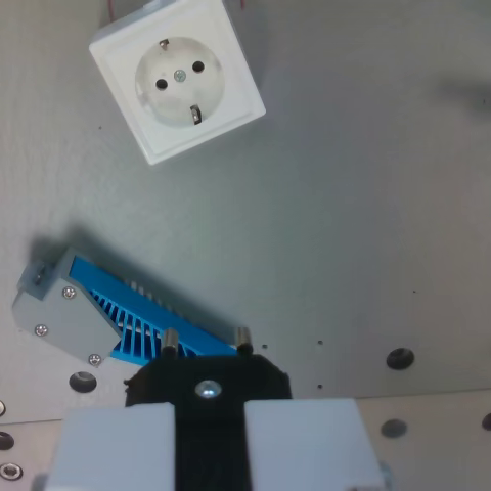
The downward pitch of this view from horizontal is 63°.
